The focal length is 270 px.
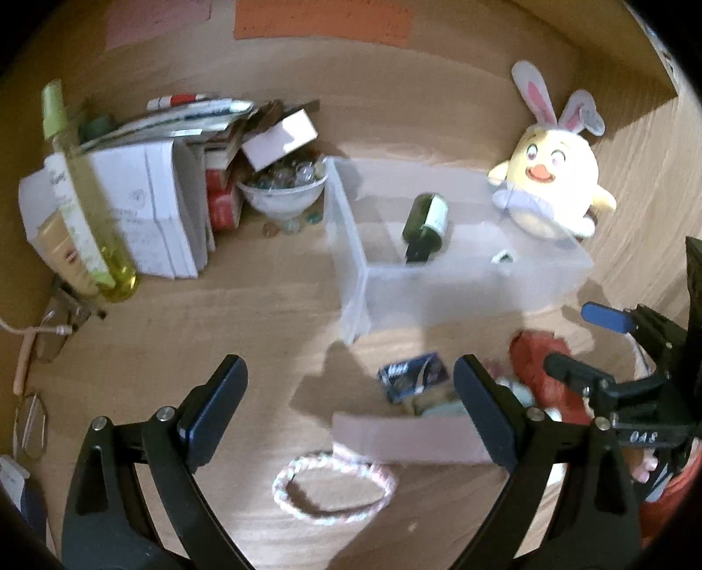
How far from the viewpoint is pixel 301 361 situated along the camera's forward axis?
18.7 centimetres

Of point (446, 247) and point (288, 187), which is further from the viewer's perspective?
point (446, 247)

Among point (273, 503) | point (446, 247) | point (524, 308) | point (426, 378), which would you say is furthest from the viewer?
point (446, 247)

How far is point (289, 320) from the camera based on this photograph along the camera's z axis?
210 millimetres

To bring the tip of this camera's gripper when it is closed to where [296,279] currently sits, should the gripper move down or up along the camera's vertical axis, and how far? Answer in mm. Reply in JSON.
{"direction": "up", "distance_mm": 39}

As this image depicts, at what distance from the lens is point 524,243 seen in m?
0.30

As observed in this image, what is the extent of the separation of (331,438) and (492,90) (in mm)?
463

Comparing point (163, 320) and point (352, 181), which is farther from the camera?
point (352, 181)

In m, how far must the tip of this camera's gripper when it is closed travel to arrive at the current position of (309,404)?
0.06

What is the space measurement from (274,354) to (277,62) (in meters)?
0.31

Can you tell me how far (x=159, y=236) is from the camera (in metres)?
0.19

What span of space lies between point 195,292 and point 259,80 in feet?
0.82

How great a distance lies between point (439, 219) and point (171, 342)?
0.876 feet

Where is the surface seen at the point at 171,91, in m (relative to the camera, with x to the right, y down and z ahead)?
(-0.216, -0.232, 0.206)

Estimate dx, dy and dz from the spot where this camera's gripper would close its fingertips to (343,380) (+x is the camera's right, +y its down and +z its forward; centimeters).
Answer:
(-0.5, 3.3, 5.0)

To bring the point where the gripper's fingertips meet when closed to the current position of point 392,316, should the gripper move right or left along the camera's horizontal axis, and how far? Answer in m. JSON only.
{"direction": "right", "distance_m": 0.030}

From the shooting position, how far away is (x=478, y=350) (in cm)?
20.7

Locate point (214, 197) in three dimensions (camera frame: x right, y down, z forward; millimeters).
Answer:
(-133, -85, 230)

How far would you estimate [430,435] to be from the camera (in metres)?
0.13

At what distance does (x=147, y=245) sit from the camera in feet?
0.63

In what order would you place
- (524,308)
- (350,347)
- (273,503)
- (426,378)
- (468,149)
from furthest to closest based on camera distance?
(468,149)
(524,308)
(350,347)
(426,378)
(273,503)

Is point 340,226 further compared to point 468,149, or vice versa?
point 468,149

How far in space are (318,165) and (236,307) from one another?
0.17 metres

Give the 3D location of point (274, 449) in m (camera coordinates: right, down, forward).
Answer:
(-0.048, 0.104, 0.142)

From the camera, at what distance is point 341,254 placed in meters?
0.21

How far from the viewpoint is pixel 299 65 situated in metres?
0.23

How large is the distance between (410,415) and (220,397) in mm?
131
